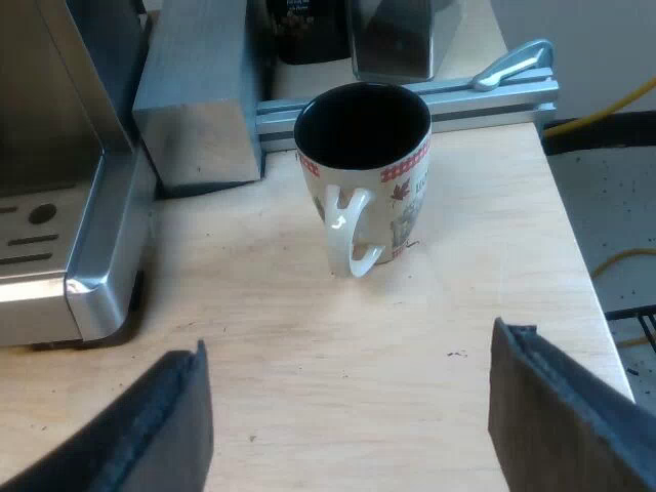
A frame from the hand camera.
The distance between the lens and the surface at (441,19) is 566 millimeters.
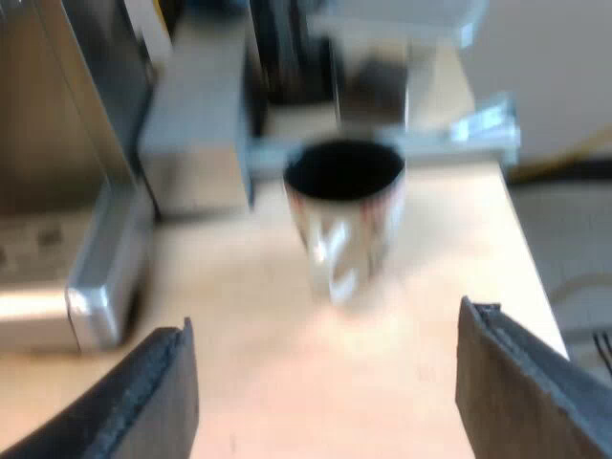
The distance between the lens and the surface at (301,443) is 359 millimeters.
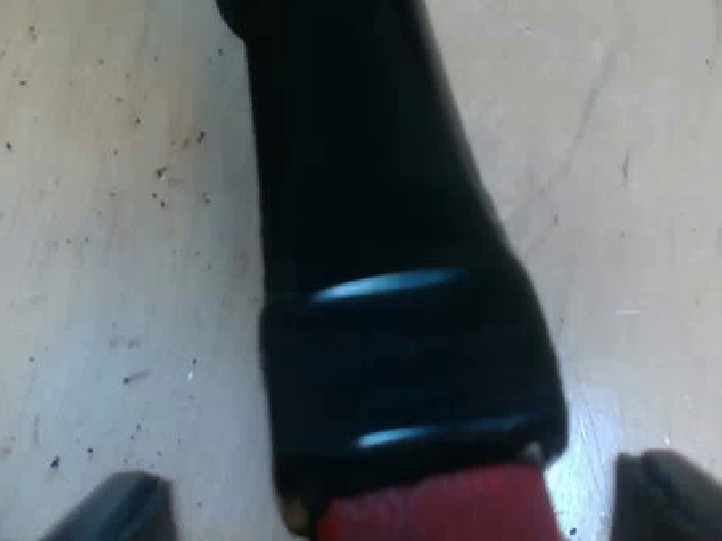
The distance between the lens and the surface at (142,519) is 102 millimeters.
